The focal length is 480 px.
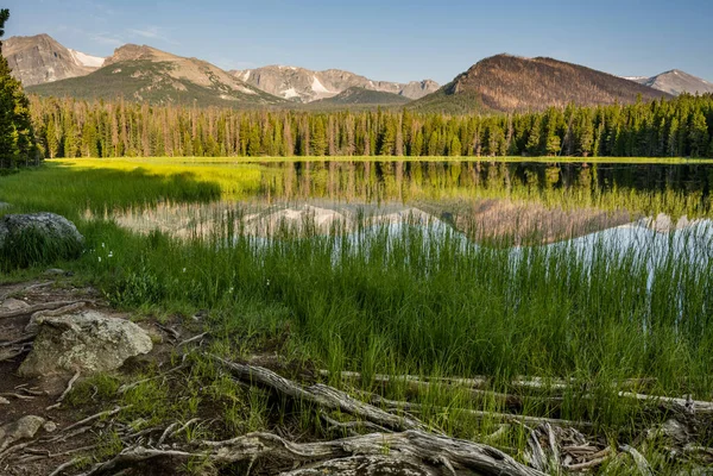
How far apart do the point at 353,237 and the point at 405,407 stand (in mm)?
7331

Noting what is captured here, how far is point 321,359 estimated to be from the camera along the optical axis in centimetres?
490

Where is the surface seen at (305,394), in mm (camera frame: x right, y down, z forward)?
(-409, 1265, 3918)

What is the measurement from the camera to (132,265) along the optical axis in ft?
28.1

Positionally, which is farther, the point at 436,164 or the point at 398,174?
the point at 436,164

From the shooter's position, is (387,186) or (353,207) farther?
(387,186)

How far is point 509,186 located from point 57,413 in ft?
89.7

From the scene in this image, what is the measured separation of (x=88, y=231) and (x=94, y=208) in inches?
280

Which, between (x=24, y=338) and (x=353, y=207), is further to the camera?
(x=353, y=207)

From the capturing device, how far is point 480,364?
5.13 meters

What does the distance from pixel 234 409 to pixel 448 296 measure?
10.6 ft

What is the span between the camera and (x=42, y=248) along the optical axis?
8930 millimetres

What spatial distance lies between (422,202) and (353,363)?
16.3 m

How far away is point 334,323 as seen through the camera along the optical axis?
544 centimetres

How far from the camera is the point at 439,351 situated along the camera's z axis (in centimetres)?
520

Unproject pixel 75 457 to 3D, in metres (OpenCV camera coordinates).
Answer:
(-1.88, 1.47, 3.24)

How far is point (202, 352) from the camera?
15.9 feet

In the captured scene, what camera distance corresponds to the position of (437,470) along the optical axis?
2971 millimetres

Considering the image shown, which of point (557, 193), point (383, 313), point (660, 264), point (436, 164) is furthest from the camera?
point (436, 164)

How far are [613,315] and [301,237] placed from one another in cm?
630

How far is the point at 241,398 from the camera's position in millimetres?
4195

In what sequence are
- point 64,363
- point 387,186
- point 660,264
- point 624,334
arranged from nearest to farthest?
point 64,363, point 624,334, point 660,264, point 387,186

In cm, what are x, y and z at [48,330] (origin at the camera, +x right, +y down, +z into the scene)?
(-292, 87, 459)
